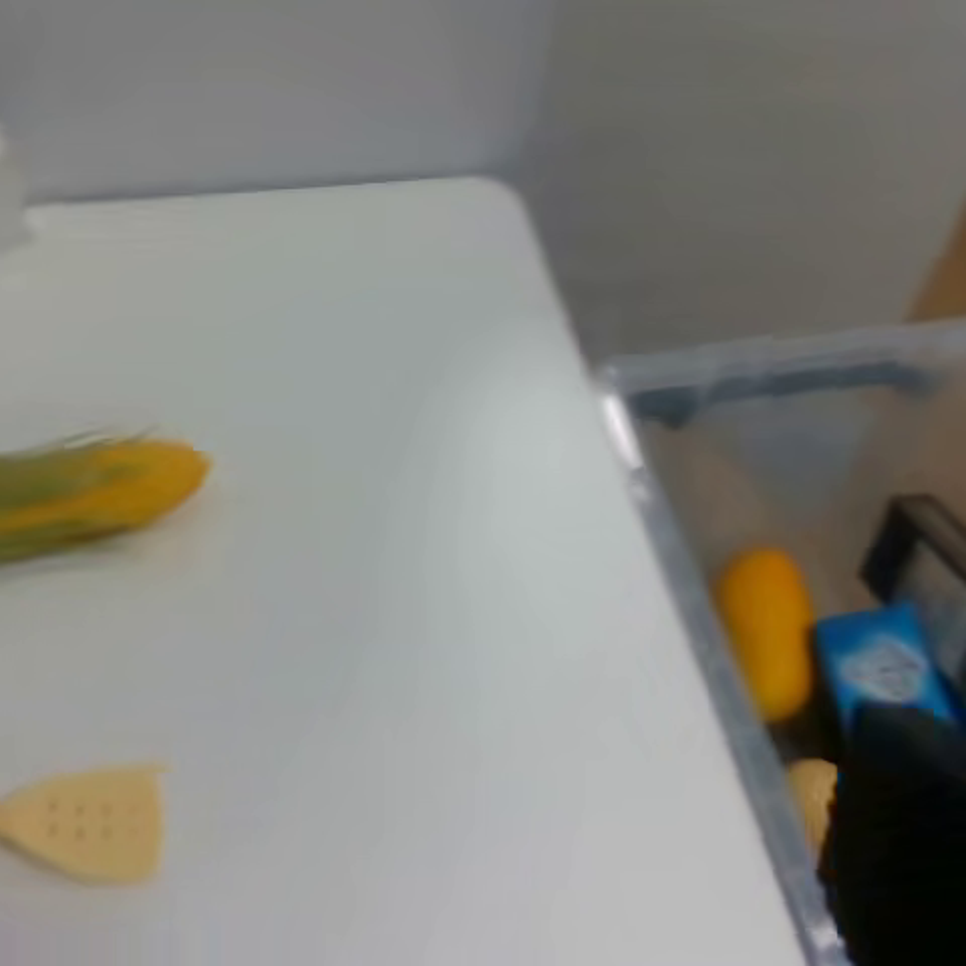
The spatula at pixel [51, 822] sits 41 cm from the gripper's fingertips.
